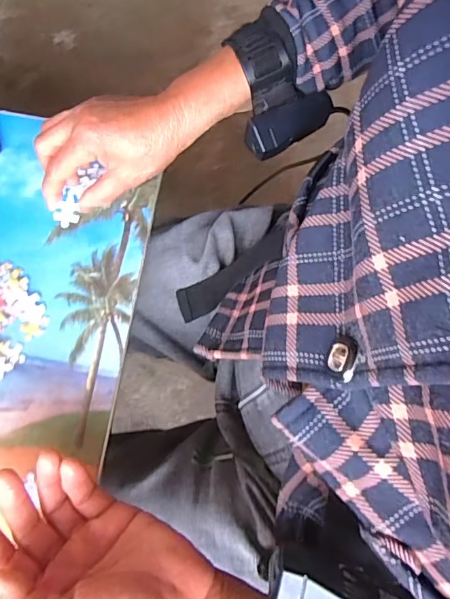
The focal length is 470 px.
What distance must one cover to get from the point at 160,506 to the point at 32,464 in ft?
0.338

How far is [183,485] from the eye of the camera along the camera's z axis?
391mm

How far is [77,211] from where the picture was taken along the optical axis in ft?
1.271

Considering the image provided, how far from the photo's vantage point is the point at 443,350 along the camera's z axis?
18.9 cm

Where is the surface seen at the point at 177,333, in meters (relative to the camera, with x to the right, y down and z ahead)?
(-0.050, 0.032, 0.475)

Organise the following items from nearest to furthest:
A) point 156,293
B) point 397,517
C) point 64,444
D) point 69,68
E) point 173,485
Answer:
point 397,517 → point 64,444 → point 173,485 → point 156,293 → point 69,68

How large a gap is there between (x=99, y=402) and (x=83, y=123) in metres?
0.214

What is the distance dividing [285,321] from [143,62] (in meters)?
1.119

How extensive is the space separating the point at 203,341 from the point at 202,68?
0.716 ft

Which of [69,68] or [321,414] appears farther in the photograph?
[69,68]

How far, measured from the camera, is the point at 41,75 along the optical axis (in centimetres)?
108.3

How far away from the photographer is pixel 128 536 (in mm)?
296

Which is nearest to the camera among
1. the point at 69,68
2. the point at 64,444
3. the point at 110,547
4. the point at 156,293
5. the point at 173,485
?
the point at 110,547

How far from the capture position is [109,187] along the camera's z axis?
36.5 cm

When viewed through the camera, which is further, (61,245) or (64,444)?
(61,245)

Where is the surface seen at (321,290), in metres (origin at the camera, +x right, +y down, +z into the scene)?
(0.053, -0.007, 0.274)

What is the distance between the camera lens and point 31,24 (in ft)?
3.658

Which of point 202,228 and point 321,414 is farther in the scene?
point 202,228

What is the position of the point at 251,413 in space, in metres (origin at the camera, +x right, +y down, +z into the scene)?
(0.017, 0.083, 0.372)

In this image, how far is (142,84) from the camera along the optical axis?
3.780 ft

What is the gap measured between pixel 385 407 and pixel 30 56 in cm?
123.5

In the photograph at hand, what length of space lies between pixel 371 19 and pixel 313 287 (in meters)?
0.211

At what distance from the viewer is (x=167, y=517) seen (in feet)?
1.227
